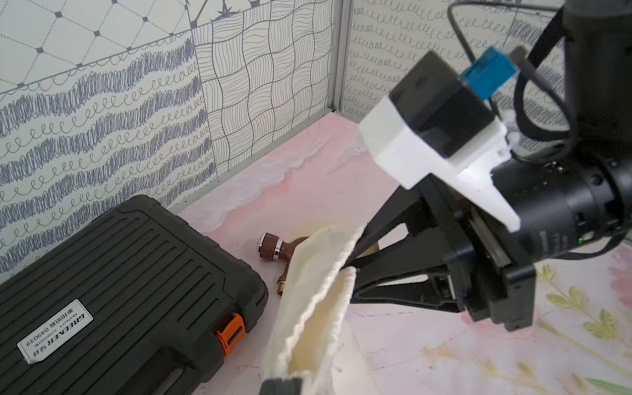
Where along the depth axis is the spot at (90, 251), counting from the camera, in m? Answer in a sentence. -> The z-distance from the camera to the spot at (90, 251) is 0.427 m.
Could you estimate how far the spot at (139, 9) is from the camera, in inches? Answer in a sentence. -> The range from the camera to the spot at (139, 9) is 17.2 in.
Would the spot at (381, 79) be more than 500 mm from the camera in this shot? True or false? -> true
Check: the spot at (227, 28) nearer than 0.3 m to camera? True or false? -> false
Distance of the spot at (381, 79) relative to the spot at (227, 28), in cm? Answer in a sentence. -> Measured in 3D, the distance from the spot at (227, 28) to the spot at (381, 79) is 40.4 cm.
